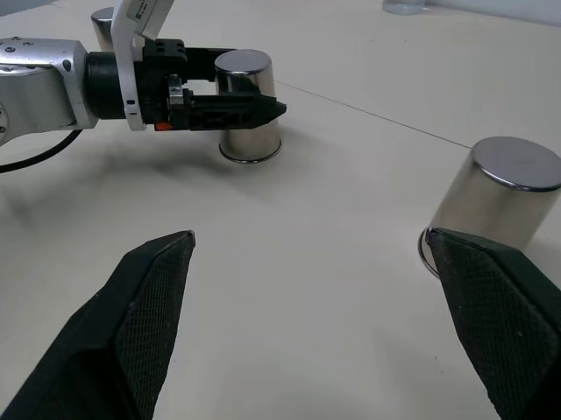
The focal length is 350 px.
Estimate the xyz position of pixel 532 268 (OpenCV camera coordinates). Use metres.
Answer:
(0.054, 0.012, 0.071)

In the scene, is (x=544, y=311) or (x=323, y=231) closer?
(x=544, y=311)

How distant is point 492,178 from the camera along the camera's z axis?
0.177 m

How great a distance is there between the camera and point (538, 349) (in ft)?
0.198

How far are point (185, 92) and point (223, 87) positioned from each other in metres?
0.041

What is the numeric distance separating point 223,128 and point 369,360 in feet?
0.609

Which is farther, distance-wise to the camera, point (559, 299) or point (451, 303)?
point (451, 303)

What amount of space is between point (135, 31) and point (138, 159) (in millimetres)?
116

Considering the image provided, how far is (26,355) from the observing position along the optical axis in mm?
193

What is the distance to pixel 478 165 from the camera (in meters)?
0.182

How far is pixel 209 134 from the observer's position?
0.339 metres

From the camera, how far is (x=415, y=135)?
0.331 meters

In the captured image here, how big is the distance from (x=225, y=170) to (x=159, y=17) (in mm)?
124

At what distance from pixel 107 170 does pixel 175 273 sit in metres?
0.251

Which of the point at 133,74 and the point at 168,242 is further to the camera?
the point at 133,74

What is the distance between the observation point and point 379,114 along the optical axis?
1.181 ft

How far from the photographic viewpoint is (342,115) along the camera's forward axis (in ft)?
1.176

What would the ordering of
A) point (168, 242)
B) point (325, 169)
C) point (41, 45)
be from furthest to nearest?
point (325, 169) > point (41, 45) > point (168, 242)

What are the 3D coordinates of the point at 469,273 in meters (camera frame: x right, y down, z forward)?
(0.046, 0.015, 0.082)

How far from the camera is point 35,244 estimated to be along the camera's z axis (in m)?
0.248

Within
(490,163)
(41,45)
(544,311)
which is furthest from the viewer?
(41,45)

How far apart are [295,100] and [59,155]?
0.241 m

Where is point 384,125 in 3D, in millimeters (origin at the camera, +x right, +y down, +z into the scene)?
(108, -84, 345)
